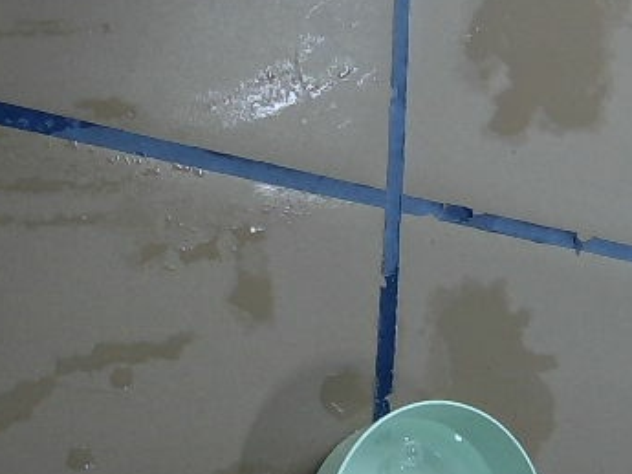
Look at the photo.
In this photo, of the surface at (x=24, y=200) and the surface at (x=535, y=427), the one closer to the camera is the surface at (x=24, y=200).
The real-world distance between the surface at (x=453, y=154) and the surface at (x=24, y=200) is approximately 229 millimetres.
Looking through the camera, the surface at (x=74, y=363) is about 359 millimetres away.
